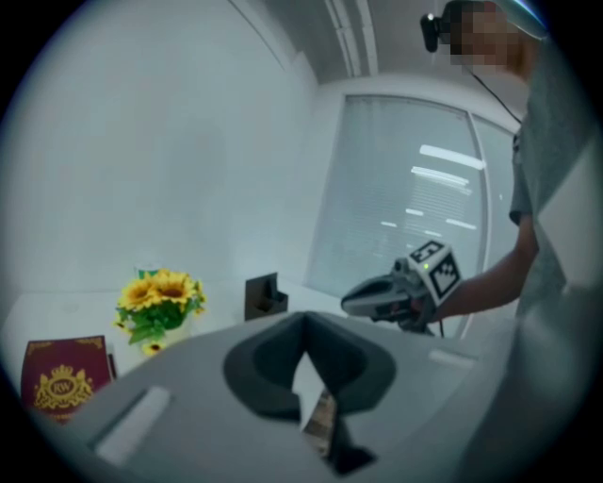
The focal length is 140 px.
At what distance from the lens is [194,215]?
475 mm

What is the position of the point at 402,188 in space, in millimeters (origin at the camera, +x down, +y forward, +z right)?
(-327, 738, 610)

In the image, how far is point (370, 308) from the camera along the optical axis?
193 millimetres

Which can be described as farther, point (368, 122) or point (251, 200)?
point (368, 122)

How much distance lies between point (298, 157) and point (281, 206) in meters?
0.419

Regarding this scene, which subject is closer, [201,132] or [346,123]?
[201,132]

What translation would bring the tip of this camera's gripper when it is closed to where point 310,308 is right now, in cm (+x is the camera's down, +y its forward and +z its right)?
(24.6, 48.4, 2.4)

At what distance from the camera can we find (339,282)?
2.752ft

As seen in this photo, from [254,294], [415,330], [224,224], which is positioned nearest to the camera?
[415,330]

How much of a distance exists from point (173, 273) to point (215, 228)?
1.266ft

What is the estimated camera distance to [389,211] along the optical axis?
763 millimetres

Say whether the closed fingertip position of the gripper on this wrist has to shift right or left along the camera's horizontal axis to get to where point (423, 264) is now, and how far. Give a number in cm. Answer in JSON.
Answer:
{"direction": "right", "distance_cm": 16.5}

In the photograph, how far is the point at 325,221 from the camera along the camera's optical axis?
0.898 meters

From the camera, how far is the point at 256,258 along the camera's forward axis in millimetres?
859

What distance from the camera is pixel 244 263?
2.544 feet

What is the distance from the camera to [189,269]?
490mm

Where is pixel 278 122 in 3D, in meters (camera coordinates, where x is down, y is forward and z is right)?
(-0.754, 0.737, -0.156)

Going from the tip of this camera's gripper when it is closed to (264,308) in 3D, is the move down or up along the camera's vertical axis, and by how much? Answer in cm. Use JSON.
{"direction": "down", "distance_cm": 14.7}

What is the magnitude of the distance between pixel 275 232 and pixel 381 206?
2.319 feet

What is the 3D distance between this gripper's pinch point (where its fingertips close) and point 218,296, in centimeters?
52.8

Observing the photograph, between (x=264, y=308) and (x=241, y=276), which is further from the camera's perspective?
(x=241, y=276)

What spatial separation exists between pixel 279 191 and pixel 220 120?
551 mm

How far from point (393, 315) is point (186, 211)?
0.681m

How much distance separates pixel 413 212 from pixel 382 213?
19.2 cm

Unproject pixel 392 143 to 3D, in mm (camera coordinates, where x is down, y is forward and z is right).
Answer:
(-667, 764, 609)

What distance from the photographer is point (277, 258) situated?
0.987 meters

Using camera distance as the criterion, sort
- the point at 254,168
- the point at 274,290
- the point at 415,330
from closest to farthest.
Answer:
the point at 415,330 < the point at 274,290 < the point at 254,168
